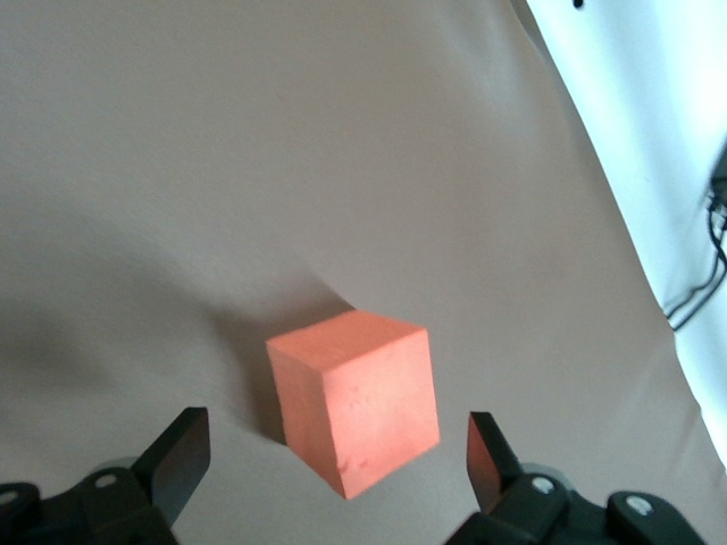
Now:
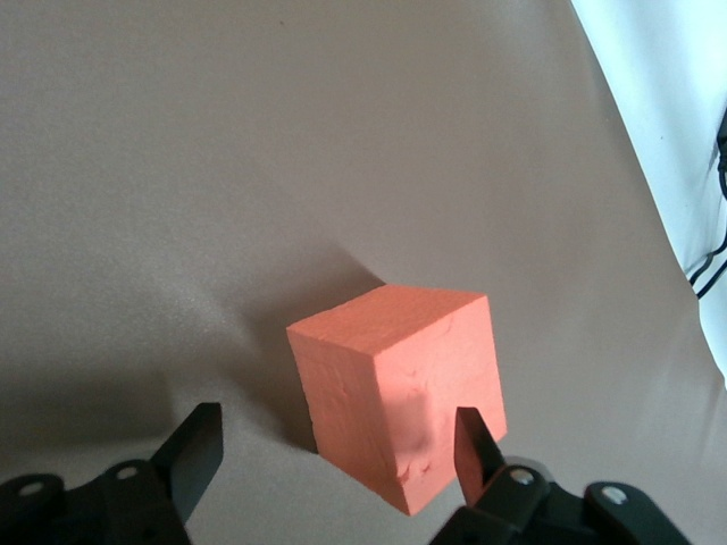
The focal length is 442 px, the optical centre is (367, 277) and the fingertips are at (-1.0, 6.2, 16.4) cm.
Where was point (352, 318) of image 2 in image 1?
[318, 339]
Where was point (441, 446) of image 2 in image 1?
[377, 447]
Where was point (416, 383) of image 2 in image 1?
[358, 396]
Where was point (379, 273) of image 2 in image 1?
[351, 300]
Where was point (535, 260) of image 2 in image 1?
[501, 292]
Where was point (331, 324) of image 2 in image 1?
[300, 342]
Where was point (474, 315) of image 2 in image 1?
[413, 344]
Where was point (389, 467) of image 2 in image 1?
[332, 461]
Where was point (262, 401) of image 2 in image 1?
[244, 399]
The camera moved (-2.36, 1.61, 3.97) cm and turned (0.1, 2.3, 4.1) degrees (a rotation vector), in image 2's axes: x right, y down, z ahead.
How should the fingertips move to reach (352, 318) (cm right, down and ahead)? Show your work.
Match in image 1: (318, 339)
Lens distortion: small
Corrected for the turn = (318, 339) rotated by (-0.1, -2.3, -4.1) degrees = (305, 344)
Disparity in x = 305 - 352 = -47 px
Pixels from centre = 305 - 367 = -62 px
Depth = (focal length × move right - pixels from centre × move ahead) / disparity = (442 × (-2.36) - (-62) × 3.97) / (-47) = (-1043.12 - (-246.14)) / (-47) = -796.98 / (-47) = 17.0 cm
Right of the camera = (x - centre x) × depth / focal length = (352 - 367) × 17.0 / 442 = -0.6 cm
Down from the camera = (y - centre y) × depth / focal length = (318 - 277) × 17.0 / 442 = 1.6 cm
Offset = (right, down, depth) - fingertips = (-0.6, 1.6, 17.0) - (-1.0, 6.2, 16.4) = (0.4, -4.6, 0.6) cm
Between the fingers? no
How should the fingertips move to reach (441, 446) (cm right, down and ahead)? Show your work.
Match in image 1: (377, 447)
Lens distortion: small
Corrected for the turn = (377, 447) rotated by (-0.1, -2.3, -4.1) degrees = (371, 447)
Disparity in x = 371 - 441 = -70 px
Pixels from centre = 371 - 367 = 4 px
Depth = (focal length × move right - pixels from centre × move ahead) / disparity = (442 × (-2.36) - 4 × 3.97) / (-70) = (-1043.12 - 15.88) / (-70) = -1059 / (-70) = 15.1 cm
Right of the camera = (x - centre x) × depth / focal length = (441 - 367) × 15.1 / 442 = 2.5 cm
Down from the camera = (y - centre y) × depth / focal length = (446 - 277) × 15.1 / 442 = 5.8 cm
Offset = (right, down, depth) - fingertips = (2.5, 5.8, 15.1) - (-1.0, 6.2, 16.4) = (3.5, -0.4, -1.3) cm
Between the fingers? maybe
